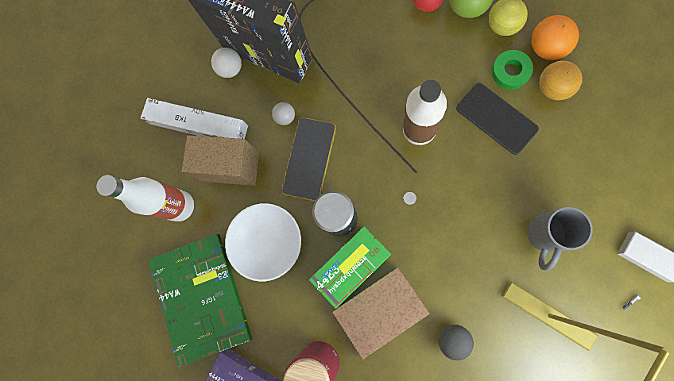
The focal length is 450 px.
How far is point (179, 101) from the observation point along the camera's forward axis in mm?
898

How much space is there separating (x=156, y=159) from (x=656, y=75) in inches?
37.28

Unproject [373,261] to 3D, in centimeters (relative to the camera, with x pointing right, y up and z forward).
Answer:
(6.0, -11.5, 73.0)

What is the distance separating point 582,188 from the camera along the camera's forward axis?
795 millimetres

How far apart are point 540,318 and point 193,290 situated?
0.607 meters

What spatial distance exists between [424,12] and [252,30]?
1.165ft

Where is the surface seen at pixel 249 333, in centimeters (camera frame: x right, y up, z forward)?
(-15.6, -25.6, 80.2)

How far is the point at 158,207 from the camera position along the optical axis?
73.6 cm

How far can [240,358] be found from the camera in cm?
79.2

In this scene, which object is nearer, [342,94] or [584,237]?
[584,237]

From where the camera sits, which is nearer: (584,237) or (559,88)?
(584,237)

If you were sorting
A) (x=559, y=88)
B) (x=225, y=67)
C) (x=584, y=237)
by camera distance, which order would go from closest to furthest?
(x=584, y=237), (x=559, y=88), (x=225, y=67)

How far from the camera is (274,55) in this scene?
0.787 metres

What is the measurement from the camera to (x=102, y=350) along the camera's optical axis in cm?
83.3

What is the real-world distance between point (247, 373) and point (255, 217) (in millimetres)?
268

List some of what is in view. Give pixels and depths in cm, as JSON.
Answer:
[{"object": "ball", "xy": [226, 62], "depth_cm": 84.4}, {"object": "box", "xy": [192, 120], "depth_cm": 84.7}, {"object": "book", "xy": [199, 300], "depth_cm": 81.4}]

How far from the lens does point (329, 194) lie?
0.714 meters

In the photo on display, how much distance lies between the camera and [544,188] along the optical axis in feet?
2.629
